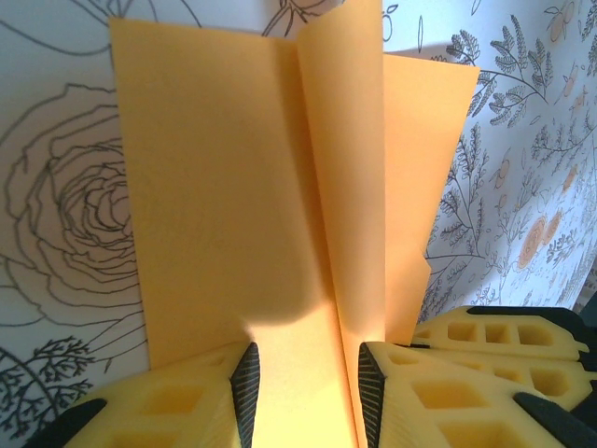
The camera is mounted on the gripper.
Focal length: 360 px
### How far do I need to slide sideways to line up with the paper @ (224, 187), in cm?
1.7cm left

